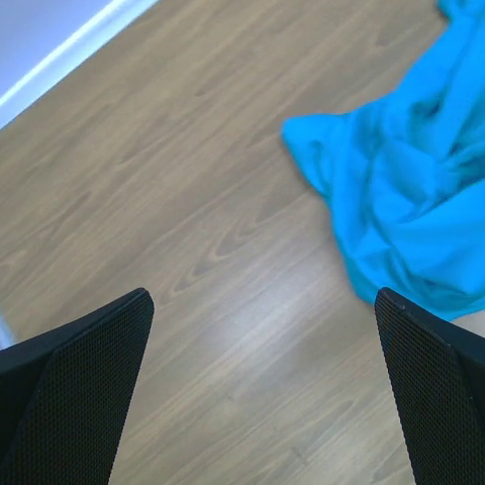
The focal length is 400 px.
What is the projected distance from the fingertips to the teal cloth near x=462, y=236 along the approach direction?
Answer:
About 15.5 cm.
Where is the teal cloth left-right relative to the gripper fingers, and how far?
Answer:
Approximately 17.7 cm to the right.
